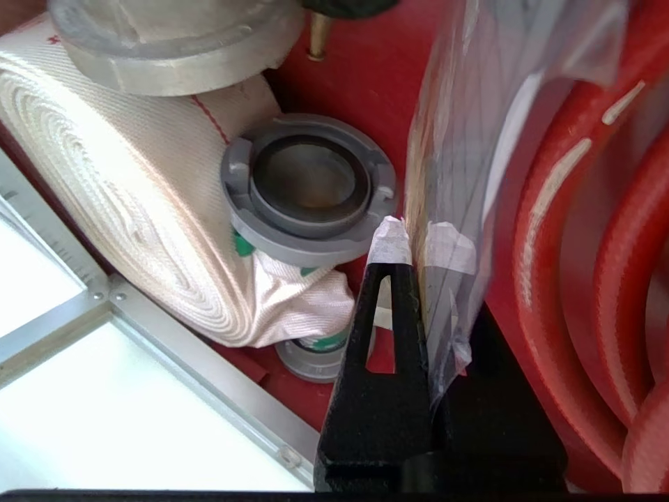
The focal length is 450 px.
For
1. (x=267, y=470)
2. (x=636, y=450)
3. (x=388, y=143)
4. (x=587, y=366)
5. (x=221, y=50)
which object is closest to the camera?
(x=636, y=450)

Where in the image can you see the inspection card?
[456, 140]

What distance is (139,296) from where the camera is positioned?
0.462 metres

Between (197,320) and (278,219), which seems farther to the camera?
(197,320)

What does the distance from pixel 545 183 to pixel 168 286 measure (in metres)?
0.355

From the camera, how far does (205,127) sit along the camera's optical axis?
274 mm

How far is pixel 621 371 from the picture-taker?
0.651 ft

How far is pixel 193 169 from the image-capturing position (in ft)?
0.890

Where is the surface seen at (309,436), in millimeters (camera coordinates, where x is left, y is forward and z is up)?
(20, 377, -153)

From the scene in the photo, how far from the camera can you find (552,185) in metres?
0.160

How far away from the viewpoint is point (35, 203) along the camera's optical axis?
373 millimetres

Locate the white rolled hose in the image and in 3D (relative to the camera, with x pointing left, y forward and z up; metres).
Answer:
(114, 175), at (0.138, 0.300, 0.048)

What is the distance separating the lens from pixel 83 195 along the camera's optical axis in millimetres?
372

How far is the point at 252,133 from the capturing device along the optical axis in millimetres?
284

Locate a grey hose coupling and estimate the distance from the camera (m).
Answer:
[307, 185], 0.284 m

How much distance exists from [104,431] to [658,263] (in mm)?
442

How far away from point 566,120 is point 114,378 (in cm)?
43.6

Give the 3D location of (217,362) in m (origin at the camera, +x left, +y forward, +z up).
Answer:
(0.105, 0.420, -0.101)

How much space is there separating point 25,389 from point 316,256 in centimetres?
35.1

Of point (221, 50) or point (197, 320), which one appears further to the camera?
point (197, 320)
